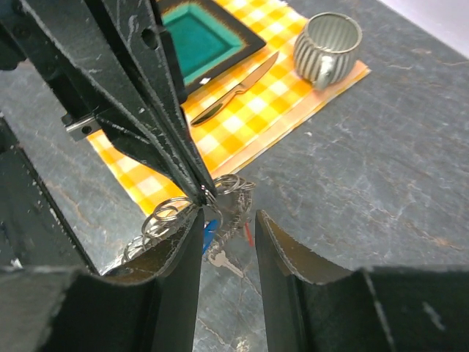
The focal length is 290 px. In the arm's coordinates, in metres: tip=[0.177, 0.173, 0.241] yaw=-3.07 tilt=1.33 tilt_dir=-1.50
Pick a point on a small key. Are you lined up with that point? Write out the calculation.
Small key: at (220, 260)
Where the gripper would land if lowered vertically: (228, 231)
Error right in the picture ≈ -0.008 m
Error up in the picture ≈ 0.018 m, ignoring height (the point only appears below the landing spot because of the viewpoint)
Picture right, in the arm's axes = (cos(yaw), sin(yaw)) = (cos(-3.07), sin(-3.07)) = (-0.997, -0.072)
Picture up, in the arm's axes = (-sin(yaw), cos(yaw)) = (0.072, -0.997)
Move = error right * picture right + error up * picture up = -0.008 * (-0.997, -0.072) + 0.018 * (0.072, -0.997) = (0.009, -0.017) m
New position = tip + move = (0.177, 0.173) + (0.009, -0.017) = (0.186, 0.156) m
Length of the move = sqrt(0.009^2 + (-0.017)^2) = 0.019 m
Lined up (within 0.02 m)? 0.019 < 0.02, so yes
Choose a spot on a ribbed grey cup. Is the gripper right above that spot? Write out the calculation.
Ribbed grey cup: at (327, 42)
Where the gripper would land if lowered vertically: (228, 231)
Error right in the picture ≈ 0.163 m
Error up in the picture ≈ 0.354 m
Picture right, in the arm's axes = (cos(yaw), sin(yaw)) = (cos(-3.07), sin(-3.07)) = (-0.997, -0.072)
Picture up, in the arm's axes = (-sin(yaw), cos(yaw)) = (0.072, -0.997)
Move = error right * picture right + error up * picture up = 0.163 * (-0.997, -0.072) + 0.354 * (0.072, -0.997) = (-0.137, -0.365) m
New position = tip + move = (0.177, 0.173) + (-0.137, -0.365) = (0.040, -0.192) m
Length of the move = sqrt((-0.137)^2 + (-0.365)^2) = 0.390 m
Lined up (within 0.02 m)? 0.390 >= 0.02, so no
